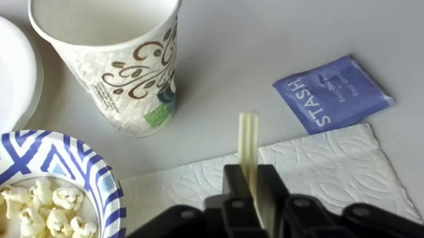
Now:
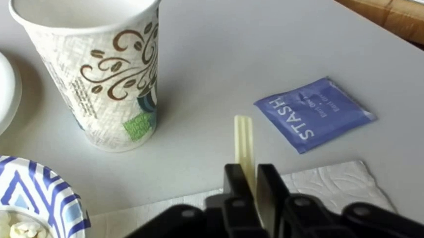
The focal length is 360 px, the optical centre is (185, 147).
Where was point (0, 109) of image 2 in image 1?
[26, 93]
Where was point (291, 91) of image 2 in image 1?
[311, 70]
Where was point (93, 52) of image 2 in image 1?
[114, 63]
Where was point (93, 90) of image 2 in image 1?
[114, 92]
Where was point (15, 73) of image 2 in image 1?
[36, 53]
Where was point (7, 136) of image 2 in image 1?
[33, 118]
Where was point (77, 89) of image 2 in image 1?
[99, 90]
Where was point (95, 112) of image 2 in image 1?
[116, 107]
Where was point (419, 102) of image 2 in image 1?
out of view
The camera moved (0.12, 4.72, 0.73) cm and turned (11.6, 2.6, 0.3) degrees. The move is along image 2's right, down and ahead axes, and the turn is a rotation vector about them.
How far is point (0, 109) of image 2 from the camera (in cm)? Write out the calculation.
Match in image 1: (26, 93)
Lens distortion: small
Corrected for the turn = (26, 93) rotated by (-11.6, -2.6, -0.3) degrees = (8, 167)
Shift in y = 167 - 109 = 58 px
Pixels from centre = 167 - 147 = 20 px
Depth = (focal length * move down - pixels from centre * move ahead) / shift = (360 * 4.72 - 20 * 0.73) / 58 = (1699.2 - 14.6) / 58 = 1684.6 / 58 = 29.0 cm
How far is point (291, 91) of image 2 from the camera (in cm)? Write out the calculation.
Match in image 1: (311, 70)
Lens distortion: small
Corrected for the turn = (311, 70) rotated by (-11.6, -2.6, -0.3) degrees = (290, 144)
Shift in y = 144 - 91 = 53 px
Pixels from centre = 144 - 147 = -3 px
Depth = (focal length * move down - pixels from centre * move ahead) / shift = (360 * 4.72 - (-3) * 0.73) / 53 = (1699.2 - (-2.19)) / 53 = 1701.39 / 53 = 32.1 cm
